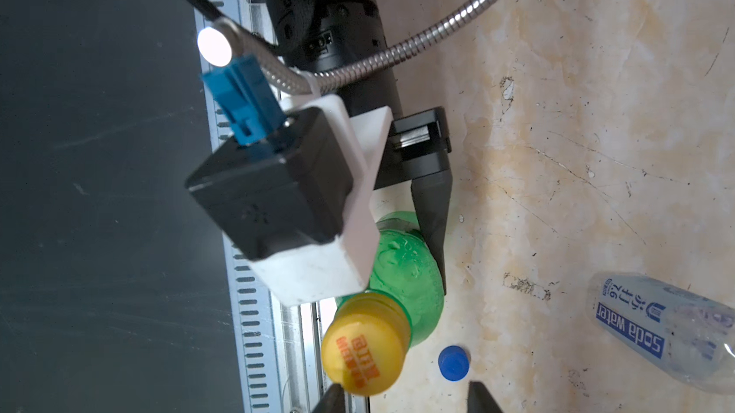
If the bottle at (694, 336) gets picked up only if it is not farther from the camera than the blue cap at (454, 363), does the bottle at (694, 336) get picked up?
yes

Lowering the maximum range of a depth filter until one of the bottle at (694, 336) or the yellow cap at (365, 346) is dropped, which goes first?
the bottle

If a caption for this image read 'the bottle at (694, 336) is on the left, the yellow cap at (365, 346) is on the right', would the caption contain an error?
yes

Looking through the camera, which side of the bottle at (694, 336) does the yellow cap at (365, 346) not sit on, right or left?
right

